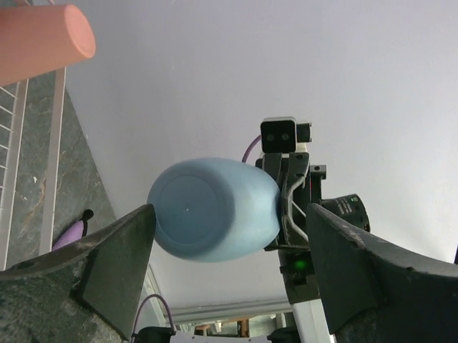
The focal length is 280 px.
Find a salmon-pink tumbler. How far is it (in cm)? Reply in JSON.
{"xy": [44, 38], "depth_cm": 31.2}
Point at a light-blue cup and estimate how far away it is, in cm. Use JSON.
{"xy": [215, 204], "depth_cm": 14.2}
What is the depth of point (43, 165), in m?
0.47
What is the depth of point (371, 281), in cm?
7.7
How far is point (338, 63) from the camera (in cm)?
60.3
